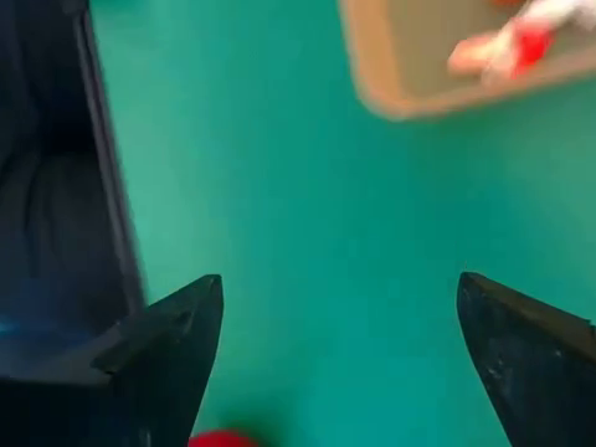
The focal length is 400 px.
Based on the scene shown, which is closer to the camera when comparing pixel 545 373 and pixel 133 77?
pixel 545 373

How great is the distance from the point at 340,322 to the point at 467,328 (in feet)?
0.51

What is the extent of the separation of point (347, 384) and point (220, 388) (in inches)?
7.34

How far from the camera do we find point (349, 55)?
0.767 ft

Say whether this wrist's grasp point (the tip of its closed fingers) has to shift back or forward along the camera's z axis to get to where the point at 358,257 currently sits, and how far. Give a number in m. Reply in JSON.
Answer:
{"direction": "forward", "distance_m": 0.132}

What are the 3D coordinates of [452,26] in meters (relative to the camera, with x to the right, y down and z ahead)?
(0.081, -0.103, 0.207)

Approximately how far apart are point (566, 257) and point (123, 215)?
0.30 m

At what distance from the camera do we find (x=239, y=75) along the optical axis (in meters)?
0.27

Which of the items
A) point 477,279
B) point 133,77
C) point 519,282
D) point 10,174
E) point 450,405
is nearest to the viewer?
point 477,279

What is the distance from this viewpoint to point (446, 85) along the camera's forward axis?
20.9 centimetres

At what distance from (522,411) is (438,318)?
15.2 centimetres

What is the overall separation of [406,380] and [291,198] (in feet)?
0.43

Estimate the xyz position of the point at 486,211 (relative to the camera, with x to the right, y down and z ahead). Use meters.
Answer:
(0.099, -0.006, 0.209)

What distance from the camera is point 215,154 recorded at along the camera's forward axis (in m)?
0.28

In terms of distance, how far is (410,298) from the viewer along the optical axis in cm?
23.0

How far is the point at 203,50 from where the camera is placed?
279 mm

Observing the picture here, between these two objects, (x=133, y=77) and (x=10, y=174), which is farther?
(x=10, y=174)

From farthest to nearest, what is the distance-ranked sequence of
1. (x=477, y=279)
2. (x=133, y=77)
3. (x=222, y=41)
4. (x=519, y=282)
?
(x=133, y=77), (x=222, y=41), (x=519, y=282), (x=477, y=279)

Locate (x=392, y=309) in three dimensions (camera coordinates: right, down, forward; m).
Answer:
(0.056, 0.051, 0.235)

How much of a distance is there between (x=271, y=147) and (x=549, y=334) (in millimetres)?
214

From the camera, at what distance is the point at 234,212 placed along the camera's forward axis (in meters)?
0.28

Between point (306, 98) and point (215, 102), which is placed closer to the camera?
point (306, 98)

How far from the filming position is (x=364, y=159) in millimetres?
235

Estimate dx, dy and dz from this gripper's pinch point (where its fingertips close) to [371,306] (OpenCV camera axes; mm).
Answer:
(31, 31, 131)

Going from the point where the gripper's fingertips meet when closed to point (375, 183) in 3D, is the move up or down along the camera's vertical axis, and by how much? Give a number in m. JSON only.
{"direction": "up", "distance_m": 0.042}

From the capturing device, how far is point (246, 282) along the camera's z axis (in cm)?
27.8

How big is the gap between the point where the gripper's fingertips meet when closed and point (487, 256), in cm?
13.4
